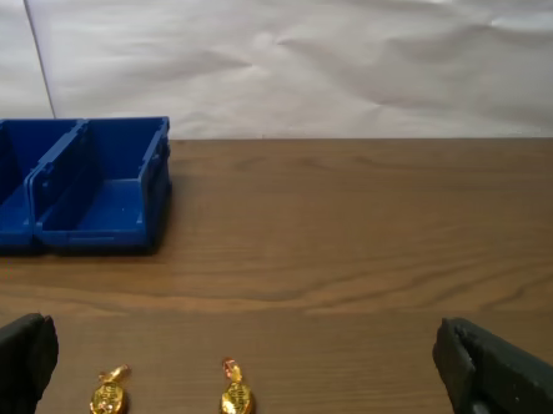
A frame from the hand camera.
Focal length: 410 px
> Does the blue tray at (x=16, y=232) sit on the left-hand side of the gripper in this picture? Return a boolean.
true
> What's the forward offset of the blue tray at (x=16, y=232) from the fingertips along the tool axis?
0.221 metres
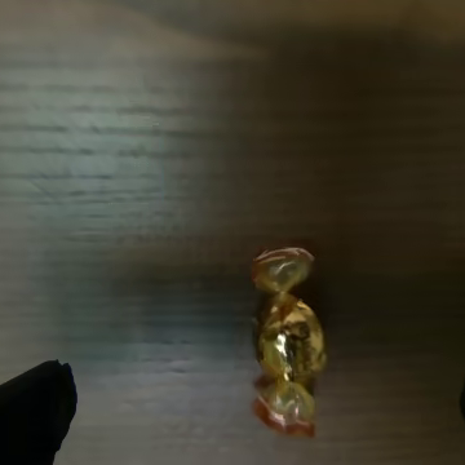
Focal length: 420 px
> What's the forward offset of the gold-wrapped candy at (x=286, y=342) from the fingertips along the tool axis?
0.015 metres
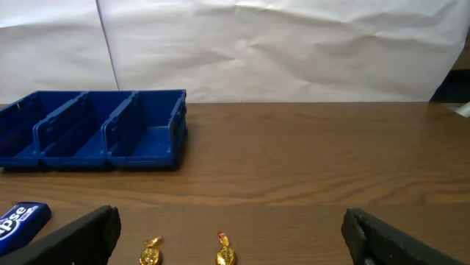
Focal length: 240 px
> What's the forward offset of the blue bar at (x=17, y=220) from the fingertips along the tool axis?
0.115 metres
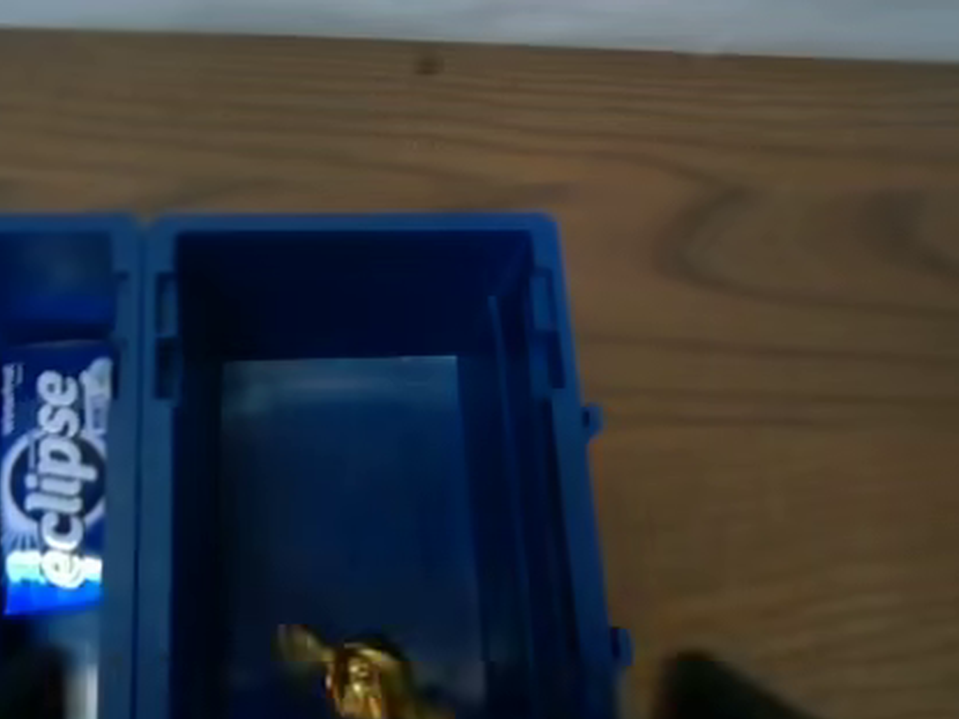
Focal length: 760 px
> What's the forward offset of the gold candy at (x=368, y=683) from the fingertips along the tool axis?
0.080 metres
